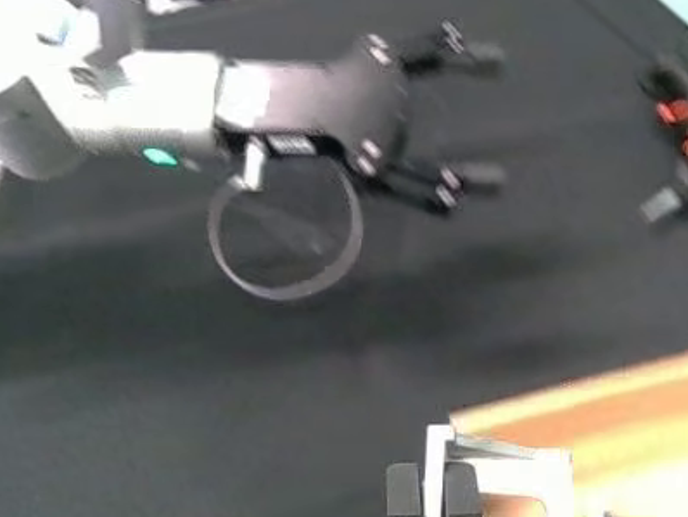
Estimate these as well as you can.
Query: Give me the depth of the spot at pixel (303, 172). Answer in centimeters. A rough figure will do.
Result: 49cm
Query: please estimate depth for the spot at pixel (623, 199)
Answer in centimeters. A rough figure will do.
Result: 43cm
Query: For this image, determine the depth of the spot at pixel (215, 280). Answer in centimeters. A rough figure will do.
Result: 43cm
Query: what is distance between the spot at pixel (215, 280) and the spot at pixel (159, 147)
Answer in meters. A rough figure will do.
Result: 0.11m
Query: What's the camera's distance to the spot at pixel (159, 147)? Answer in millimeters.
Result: 359mm
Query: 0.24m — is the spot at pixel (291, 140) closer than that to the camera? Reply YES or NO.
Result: NO
